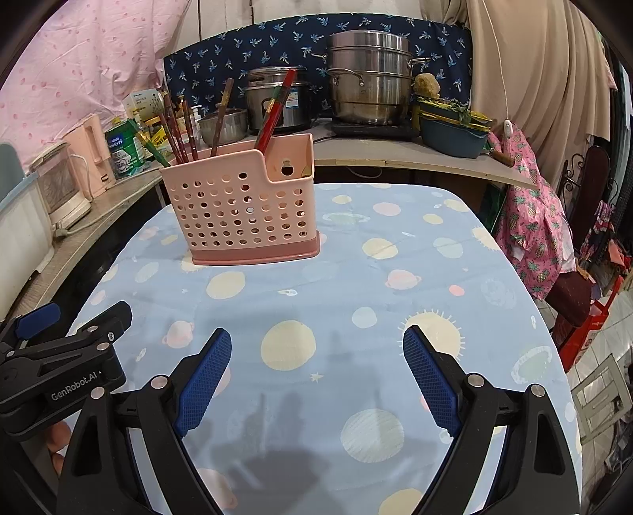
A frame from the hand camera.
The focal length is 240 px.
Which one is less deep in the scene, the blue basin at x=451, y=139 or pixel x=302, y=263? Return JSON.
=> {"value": "pixel x=302, y=263"}
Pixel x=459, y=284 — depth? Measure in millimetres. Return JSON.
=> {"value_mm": 262}
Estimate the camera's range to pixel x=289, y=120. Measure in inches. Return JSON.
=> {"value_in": 29.3}
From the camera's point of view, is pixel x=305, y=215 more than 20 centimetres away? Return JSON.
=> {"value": true}
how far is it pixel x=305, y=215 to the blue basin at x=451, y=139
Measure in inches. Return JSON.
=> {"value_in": 21.9}
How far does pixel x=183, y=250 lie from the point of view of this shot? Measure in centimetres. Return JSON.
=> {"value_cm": 35.0}
